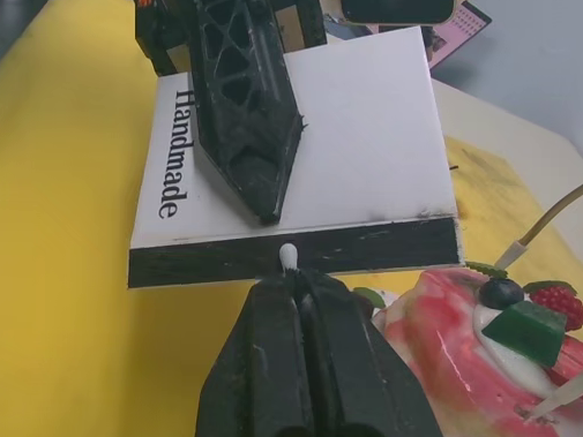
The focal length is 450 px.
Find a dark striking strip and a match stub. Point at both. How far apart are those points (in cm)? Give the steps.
Dark striking strip: pixel (428, 241), depth ≈ 10.8 cm
Match stub: pixel (368, 205), depth ≈ 11.4 cm
Gap in the image plane ≈ 1.6 cm
Depth gap = 11.4 - 10.8 = 0.6 cm
Total distance = √(gap in the image plane² + depth gap²) = √(1.6² + 0.6²) = 1.7 cm
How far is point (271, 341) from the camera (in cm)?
7.1
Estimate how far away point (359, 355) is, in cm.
6.7
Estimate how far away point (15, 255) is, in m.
0.19
